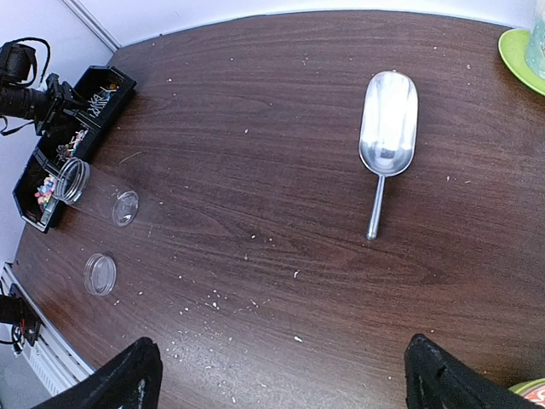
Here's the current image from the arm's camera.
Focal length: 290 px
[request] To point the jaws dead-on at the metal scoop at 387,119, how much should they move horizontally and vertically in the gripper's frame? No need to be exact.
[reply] right 11 centimeters, then up 6 centimeters
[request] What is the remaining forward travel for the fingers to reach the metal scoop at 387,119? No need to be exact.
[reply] 22 centimeters
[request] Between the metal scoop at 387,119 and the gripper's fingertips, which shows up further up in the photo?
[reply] the metal scoop at 387,119
